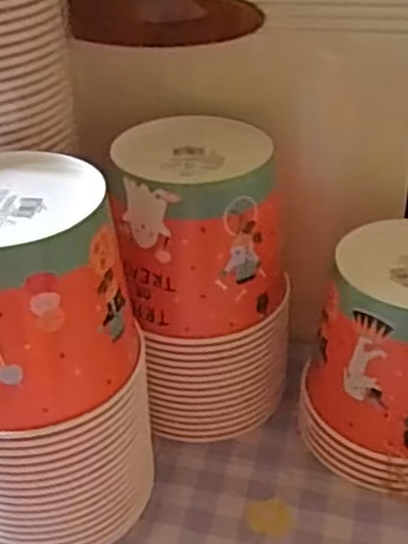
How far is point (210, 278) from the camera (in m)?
0.594
